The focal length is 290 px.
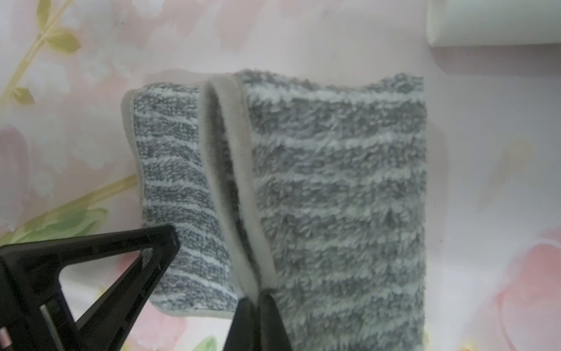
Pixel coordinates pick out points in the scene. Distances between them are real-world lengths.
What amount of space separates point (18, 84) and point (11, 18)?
0.045 m

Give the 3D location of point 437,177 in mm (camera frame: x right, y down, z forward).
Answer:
(80, 0, 156)

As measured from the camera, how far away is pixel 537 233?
153mm

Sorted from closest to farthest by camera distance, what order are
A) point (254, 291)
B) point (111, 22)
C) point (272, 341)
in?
point (272, 341)
point (254, 291)
point (111, 22)

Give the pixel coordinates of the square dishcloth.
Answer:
[334, 211]

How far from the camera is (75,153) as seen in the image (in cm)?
18.4

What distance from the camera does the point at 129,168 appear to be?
0.589 ft

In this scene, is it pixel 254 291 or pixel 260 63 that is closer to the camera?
pixel 254 291

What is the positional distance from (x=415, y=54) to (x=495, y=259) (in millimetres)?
104

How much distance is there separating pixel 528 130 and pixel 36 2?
0.310 meters

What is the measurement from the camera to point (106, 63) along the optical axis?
0.575 ft

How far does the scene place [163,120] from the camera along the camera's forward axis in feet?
0.487

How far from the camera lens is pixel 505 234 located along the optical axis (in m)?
0.155

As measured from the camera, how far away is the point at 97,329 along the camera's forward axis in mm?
130

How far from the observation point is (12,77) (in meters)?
0.186

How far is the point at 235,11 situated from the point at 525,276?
0.200 meters

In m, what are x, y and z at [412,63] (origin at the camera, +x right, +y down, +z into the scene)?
(0.068, -0.055, 0.152)

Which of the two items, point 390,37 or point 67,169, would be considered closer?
point 390,37
